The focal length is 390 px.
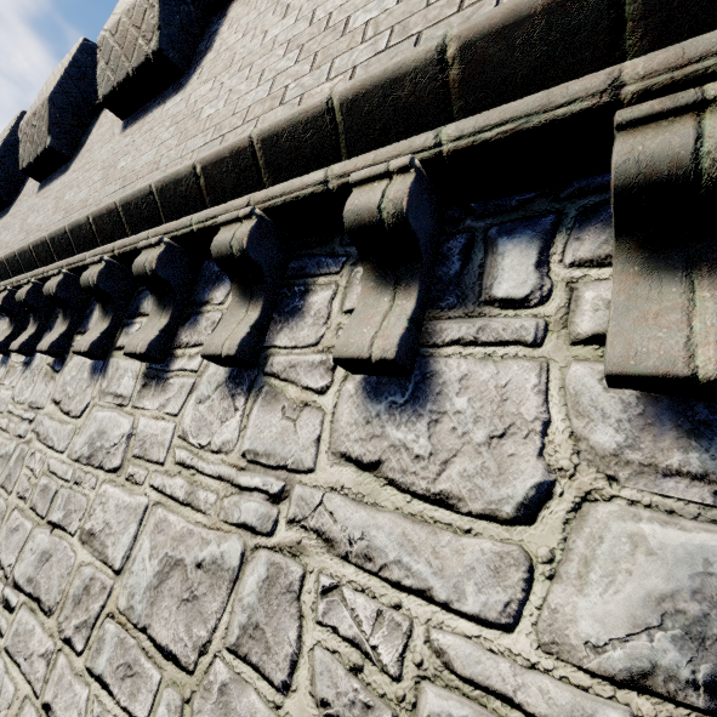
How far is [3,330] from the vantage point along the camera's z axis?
19.3ft

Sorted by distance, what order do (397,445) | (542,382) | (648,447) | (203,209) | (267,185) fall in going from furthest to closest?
(203,209) → (267,185) → (397,445) → (542,382) → (648,447)

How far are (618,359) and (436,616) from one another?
97cm

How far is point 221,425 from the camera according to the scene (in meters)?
2.19

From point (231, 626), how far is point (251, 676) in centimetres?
21

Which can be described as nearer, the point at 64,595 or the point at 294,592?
the point at 294,592

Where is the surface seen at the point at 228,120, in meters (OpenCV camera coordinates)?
(-0.90, -1.65, 2.75)

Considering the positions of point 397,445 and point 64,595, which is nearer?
point 397,445

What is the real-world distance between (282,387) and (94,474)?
1799mm

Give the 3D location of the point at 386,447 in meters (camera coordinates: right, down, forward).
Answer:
(0.11, 0.36, 1.54)

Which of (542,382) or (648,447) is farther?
(542,382)

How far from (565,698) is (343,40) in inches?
118

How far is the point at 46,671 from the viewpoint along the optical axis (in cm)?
228

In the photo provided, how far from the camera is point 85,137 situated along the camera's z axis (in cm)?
565

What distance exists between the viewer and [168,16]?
372 centimetres

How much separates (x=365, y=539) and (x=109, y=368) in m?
2.86

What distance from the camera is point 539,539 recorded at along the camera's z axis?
1.14 m

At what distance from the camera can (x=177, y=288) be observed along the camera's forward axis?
2.86 meters

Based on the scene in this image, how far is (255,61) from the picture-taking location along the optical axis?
2.88 metres

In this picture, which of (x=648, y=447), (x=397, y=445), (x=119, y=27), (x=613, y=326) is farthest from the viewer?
(x=119, y=27)

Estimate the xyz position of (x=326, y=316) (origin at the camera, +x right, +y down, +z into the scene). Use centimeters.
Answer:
(-16, -22, 202)

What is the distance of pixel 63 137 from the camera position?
5.60m

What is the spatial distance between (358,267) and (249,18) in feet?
9.47
